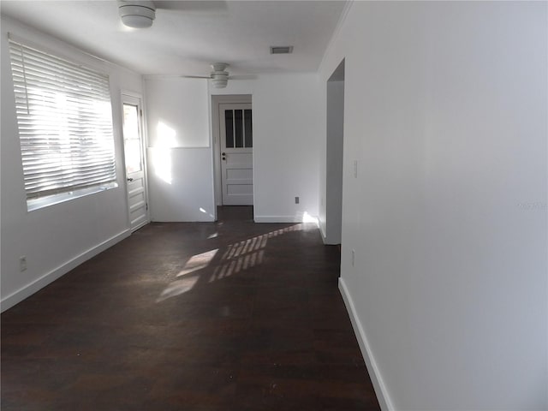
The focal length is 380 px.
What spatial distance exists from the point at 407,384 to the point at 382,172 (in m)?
1.01

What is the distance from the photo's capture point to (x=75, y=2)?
2896 millimetres

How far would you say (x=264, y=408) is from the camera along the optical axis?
199 centimetres

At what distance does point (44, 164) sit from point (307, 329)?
116 inches

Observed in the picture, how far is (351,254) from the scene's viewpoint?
3027 mm

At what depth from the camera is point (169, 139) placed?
20.9 ft

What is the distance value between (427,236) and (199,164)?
5422 mm

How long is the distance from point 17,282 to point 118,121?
2698 mm

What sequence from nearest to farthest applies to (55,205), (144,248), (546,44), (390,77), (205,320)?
(546,44) < (390,77) < (205,320) < (55,205) < (144,248)

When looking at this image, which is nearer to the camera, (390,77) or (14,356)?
(390,77)

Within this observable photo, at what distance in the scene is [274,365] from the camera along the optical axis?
2.36m

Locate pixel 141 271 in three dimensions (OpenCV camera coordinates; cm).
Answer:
(-142, 71, 411)

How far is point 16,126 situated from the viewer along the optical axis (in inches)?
131

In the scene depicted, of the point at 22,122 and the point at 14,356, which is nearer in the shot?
the point at 14,356

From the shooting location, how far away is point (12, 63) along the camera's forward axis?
3.30 metres

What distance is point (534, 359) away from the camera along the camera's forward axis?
802 millimetres

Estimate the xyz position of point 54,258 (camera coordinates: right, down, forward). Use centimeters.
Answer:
(-221, 53, 386)

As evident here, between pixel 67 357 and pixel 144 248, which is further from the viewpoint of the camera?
pixel 144 248

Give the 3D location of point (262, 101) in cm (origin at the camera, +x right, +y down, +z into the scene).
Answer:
(-19, -167, 616)

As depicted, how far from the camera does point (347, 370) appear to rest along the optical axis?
230 cm

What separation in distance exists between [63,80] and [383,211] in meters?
3.72

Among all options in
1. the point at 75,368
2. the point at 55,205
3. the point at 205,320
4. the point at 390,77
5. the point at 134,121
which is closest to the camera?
the point at 390,77

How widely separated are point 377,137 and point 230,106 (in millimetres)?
5812
